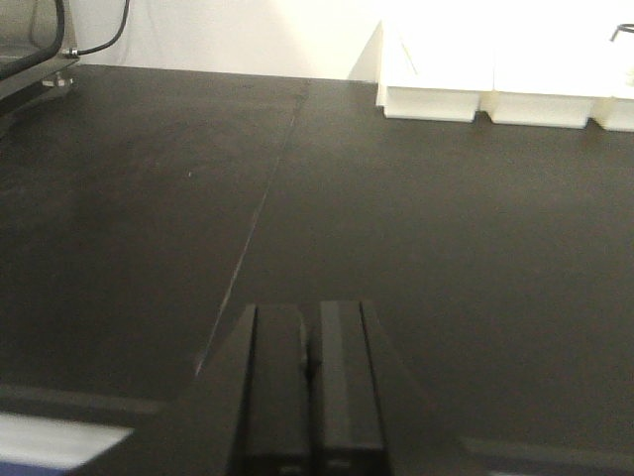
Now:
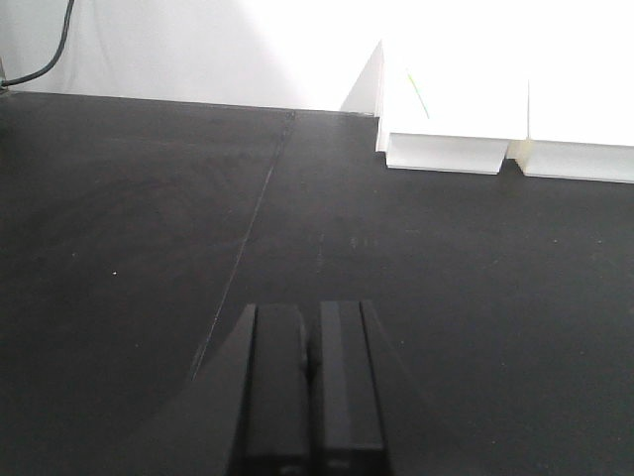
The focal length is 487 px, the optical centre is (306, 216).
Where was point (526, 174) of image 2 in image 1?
[494, 121]
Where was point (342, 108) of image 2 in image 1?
[349, 77]
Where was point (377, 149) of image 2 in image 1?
[377, 103]
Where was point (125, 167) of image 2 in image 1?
[180, 114]
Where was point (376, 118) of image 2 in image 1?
[376, 84]
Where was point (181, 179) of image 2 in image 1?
[224, 123]
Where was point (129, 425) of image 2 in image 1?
[213, 246]
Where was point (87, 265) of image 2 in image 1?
[166, 170]
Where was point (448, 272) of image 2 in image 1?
[425, 178]
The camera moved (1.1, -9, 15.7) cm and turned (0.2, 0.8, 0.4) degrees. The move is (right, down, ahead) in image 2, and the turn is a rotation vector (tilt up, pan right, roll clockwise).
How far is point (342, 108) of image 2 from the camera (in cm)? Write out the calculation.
Same point in image 1: (349, 77)
Lens distortion: small
With the camera's turn undone = (349, 77) rotated by (-0.2, -0.8, -0.4) degrees = (341, 79)
Shift in y = 79 - 108 = -29 px
Pixels from centre = 79 - 216 = -137 px
Depth = (focal length × move down - pixels from centre × move ahead) / shift = (487 × (-9) - (-137) × 15.7) / (-29) = (-4383 - (-2150.9)) / (-29) = -2232.1 / (-29) = 77.0 cm
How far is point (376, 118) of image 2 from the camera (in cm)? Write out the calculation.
Same point in image 1: (376, 84)
Lens distortion: small
With the camera's turn undone = (376, 84) rotated by (-0.2, -0.8, -0.4) degrees = (368, 86)
Shift in y = 86 - 118 = -32 px
Pixels from centre = 86 - 216 = -130 px
Depth = (focal length × move down - pixels from centre × move ahead) / shift = (487 × (-9) - (-130) × 15.7) / (-32) = (-4383 - (-2041)) / (-32) = -2342 / (-32) = 73.2 cm
